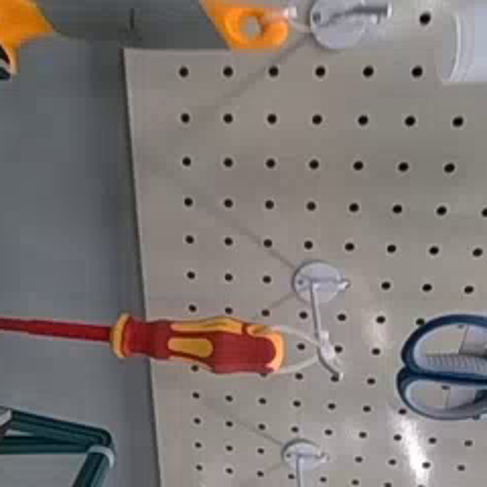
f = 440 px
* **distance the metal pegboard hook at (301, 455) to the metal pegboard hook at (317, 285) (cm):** 17.1
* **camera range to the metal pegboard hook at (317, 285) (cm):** 32.2
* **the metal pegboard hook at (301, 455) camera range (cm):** 38.8
